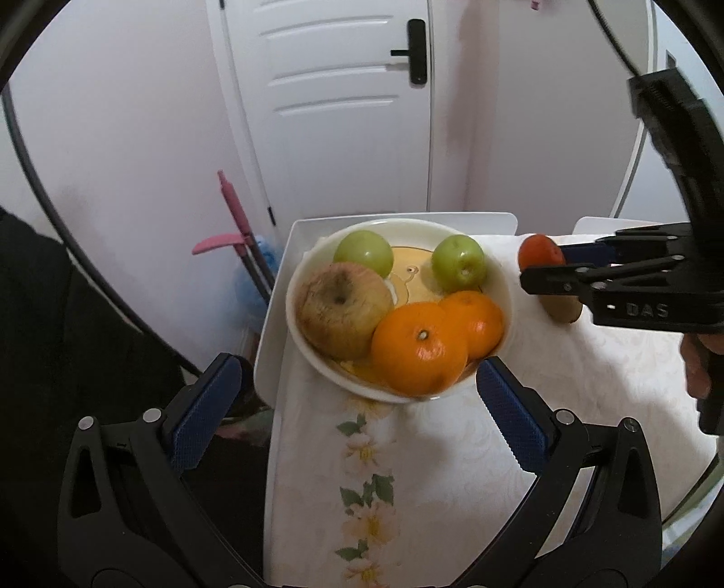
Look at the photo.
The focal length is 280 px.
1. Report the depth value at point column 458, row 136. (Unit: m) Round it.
In camera coordinates, point column 458, row 136 has a depth of 1.00 metres.
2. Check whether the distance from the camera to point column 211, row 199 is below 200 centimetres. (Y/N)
Y
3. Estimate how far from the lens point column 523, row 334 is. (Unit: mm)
The z-distance from the camera to point column 523, row 334 is 222 millimetres.
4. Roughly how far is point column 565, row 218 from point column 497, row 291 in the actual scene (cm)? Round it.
Point column 565, row 218 and point column 497, row 291 sit about 48 centimetres from each other.
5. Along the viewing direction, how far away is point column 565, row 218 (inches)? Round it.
Measured from the camera, point column 565, row 218 is 20 inches away.
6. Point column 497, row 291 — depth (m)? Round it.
Point column 497, row 291 appears at a camera distance of 0.23 metres.
